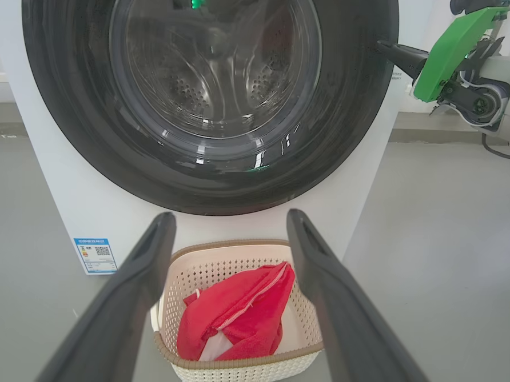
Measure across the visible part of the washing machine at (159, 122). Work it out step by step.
True size: about 59.9 cm
Edge pixels: (24, 122), (392, 122)
Size in the image = 392 - 24 = 368 px
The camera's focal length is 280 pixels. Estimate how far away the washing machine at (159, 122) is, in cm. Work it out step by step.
Distance from the camera = focal length * true size / size in the image = 280 * 59.9 / 368 = 45.6 cm
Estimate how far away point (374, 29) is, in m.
0.352
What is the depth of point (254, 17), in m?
0.393
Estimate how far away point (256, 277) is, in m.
0.530
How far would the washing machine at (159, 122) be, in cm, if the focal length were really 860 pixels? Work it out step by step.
Distance from the camera = focal length * true size / size in the image = 860 * 59.9 / 368 = 140.0 cm
